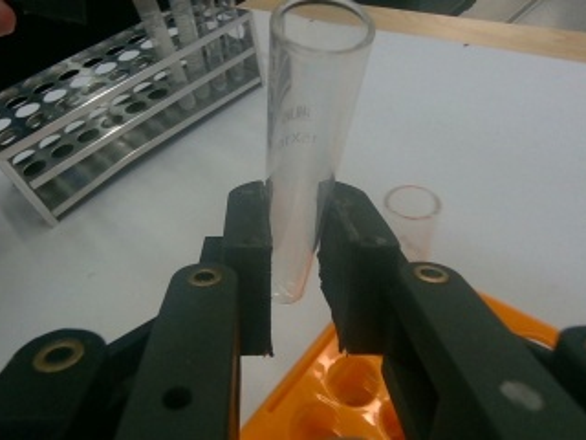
Which sits further from the lens, point (405, 41) or point (517, 94)?
Point (405, 41)

Tell me which of point (508, 211) and point (356, 330) is more distant from the lens.
Point (508, 211)

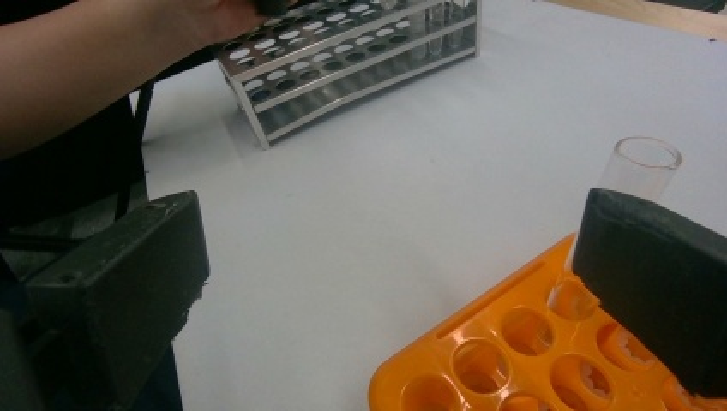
Which sits further from the lens, the metal rack located at (343, 60) or point (638, 127)?
The metal rack located at (343, 60)

Tell me which of point (630, 259) and point (348, 115) is more distant from the lens.
Point (348, 115)

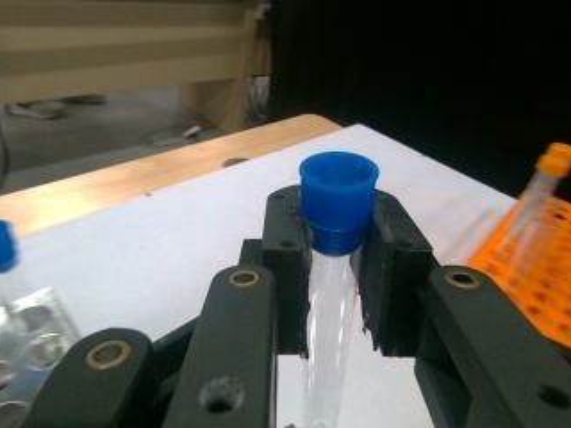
Which sits further from the lens, point (215, 179) or the blue-capped tube located at (331, 312)?
Point (215, 179)

Tell me which of point (411, 318) and point (443, 181) is more distant from the lens.
Point (443, 181)

